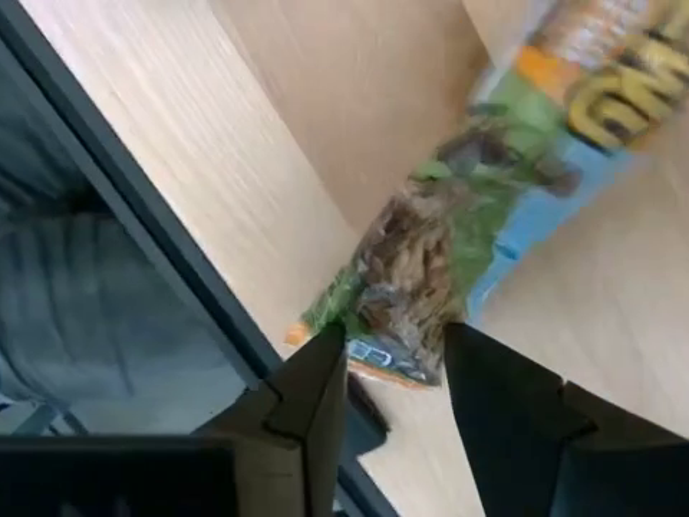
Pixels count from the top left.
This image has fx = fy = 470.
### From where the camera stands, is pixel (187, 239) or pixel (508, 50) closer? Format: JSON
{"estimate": "pixel (508, 50)"}

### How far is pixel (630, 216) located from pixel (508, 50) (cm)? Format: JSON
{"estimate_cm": 4.4}

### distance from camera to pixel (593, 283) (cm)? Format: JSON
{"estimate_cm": 10.6}

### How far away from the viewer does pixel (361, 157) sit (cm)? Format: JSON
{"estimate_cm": 11.2}

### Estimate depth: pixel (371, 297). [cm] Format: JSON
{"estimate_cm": 10.1}

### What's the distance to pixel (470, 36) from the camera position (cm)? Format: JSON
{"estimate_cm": 9.4}

